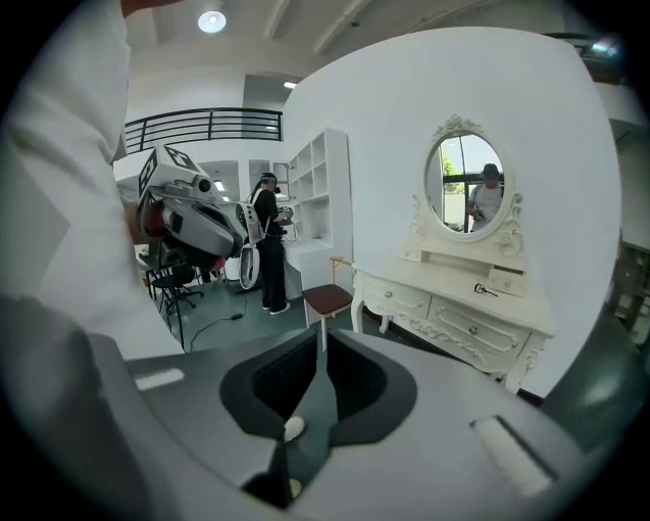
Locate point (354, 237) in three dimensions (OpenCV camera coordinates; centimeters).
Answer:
(31.4, -24.4, 160.7)

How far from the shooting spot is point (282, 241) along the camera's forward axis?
1618 mm

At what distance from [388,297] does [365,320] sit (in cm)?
89.2

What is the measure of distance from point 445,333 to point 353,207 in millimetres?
1324

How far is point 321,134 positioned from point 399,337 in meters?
2.099

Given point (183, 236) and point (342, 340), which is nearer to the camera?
point (342, 340)

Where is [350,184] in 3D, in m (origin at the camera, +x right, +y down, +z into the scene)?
(0.262, -0.780, 1.471)

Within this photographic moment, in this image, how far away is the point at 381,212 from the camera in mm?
1239

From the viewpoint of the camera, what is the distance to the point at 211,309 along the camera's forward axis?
71.02 inches

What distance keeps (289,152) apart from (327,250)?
7.856 ft

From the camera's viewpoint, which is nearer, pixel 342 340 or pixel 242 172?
pixel 342 340

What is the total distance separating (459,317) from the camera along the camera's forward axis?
48.5 centimetres

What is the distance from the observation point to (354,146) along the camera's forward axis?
129.1 centimetres

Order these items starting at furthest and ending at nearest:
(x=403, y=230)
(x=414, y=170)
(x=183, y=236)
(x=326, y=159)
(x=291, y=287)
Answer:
1. (x=291, y=287)
2. (x=326, y=159)
3. (x=403, y=230)
4. (x=414, y=170)
5. (x=183, y=236)

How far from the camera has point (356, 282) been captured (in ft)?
3.290

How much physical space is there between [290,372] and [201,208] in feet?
0.622

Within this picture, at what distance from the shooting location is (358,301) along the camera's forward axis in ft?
3.362

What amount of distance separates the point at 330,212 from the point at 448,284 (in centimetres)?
113.1

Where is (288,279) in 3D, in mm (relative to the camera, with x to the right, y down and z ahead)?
(-461, 238, 1898)

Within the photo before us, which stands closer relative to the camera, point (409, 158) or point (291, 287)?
point (409, 158)

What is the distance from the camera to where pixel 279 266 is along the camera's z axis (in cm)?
163.2

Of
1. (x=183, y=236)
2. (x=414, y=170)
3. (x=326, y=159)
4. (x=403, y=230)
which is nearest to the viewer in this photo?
(x=183, y=236)

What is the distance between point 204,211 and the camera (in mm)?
151
